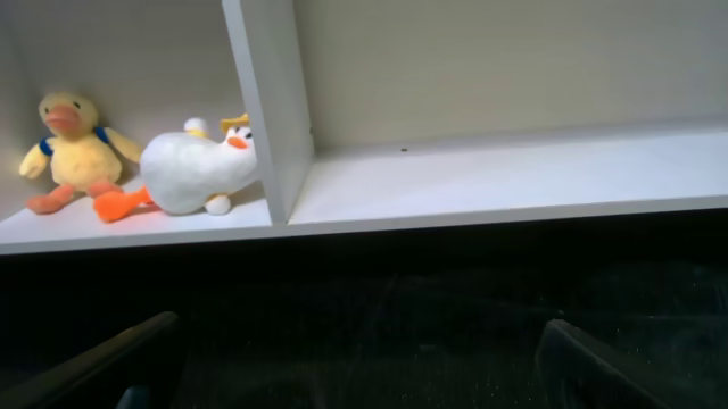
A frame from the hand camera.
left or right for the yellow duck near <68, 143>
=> left
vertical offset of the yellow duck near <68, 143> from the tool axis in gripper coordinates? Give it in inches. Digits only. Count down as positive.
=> 2.1
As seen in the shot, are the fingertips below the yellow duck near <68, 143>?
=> yes
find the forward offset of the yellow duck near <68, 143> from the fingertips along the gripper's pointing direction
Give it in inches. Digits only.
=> 12.0
